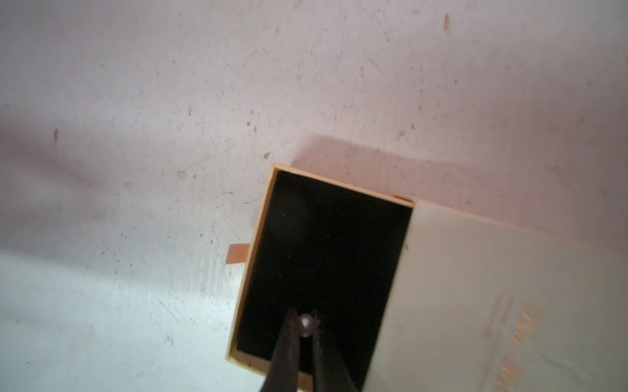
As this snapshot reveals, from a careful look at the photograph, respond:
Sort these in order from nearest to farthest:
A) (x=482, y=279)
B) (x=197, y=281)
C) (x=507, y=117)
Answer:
(x=482, y=279)
(x=507, y=117)
(x=197, y=281)

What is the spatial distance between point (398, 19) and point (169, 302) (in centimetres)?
20.6

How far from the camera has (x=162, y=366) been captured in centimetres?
14.4

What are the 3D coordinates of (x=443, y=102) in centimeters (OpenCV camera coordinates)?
(7.4, -4.6, 11.6)

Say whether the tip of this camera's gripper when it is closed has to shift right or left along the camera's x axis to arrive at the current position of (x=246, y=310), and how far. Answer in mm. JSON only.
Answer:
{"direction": "left", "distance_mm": 28}

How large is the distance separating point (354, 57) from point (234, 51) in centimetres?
7.0

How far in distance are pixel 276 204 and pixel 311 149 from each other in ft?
0.140

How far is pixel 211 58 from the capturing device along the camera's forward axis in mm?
131

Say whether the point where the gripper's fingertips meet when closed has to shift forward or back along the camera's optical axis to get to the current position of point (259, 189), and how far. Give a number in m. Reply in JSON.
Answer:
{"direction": "forward", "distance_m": 0.035}

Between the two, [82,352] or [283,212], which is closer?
[283,212]

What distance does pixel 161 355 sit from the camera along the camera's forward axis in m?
0.144

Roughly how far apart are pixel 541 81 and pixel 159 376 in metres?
0.273

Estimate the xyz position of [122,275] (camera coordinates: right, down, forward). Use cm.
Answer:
(-12.0, 4.9, 14.5)

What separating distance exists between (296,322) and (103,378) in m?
0.167

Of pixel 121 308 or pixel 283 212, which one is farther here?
pixel 121 308

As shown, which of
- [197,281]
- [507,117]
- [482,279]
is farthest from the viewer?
[197,281]

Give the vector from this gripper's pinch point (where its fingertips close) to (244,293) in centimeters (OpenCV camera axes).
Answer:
(-2.8, -0.8, 0.6)

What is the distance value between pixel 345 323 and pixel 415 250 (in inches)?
1.62

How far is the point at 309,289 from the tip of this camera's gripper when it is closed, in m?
0.012

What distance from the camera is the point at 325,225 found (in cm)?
9.5

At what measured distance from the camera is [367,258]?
9.2 centimetres

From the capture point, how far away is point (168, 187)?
13.8 cm

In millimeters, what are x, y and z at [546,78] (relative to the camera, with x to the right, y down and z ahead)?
(121, -55, 109)

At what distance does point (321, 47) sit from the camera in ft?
0.402

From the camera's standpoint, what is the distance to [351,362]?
0.093 meters

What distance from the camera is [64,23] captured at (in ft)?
0.469

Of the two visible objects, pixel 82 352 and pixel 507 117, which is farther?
pixel 82 352
